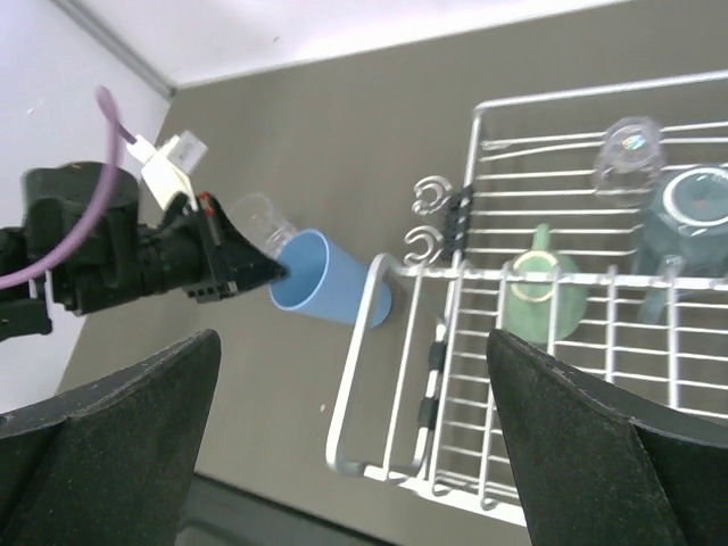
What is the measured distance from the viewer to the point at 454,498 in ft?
0.901

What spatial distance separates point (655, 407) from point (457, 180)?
532mm

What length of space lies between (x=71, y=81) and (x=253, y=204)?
0.467 meters

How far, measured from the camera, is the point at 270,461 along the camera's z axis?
22.18 inches

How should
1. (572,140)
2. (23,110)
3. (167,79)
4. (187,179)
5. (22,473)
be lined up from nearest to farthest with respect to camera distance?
(22,473)
(187,179)
(572,140)
(23,110)
(167,79)

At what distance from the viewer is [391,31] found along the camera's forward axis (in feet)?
2.425

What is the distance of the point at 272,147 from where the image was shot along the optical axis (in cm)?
77.3

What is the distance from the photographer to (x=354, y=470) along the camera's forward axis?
293mm

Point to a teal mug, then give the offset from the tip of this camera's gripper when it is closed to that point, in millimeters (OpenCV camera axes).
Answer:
(691, 213), offset (239, -66, 168)

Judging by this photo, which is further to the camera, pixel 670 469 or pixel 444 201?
pixel 444 201

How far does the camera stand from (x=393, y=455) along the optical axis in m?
0.502

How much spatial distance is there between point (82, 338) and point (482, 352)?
2.388ft

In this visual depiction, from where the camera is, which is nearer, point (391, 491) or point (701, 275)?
point (701, 275)

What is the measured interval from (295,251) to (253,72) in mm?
554

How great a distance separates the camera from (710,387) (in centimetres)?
39.9

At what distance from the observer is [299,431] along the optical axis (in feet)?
1.838

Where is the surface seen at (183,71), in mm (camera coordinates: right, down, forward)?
(-392, -447, 960)

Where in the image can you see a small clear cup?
[628, 154]

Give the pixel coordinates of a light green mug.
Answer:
(545, 294)

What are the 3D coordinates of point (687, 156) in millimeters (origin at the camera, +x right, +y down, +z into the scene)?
(351, -130, 477)
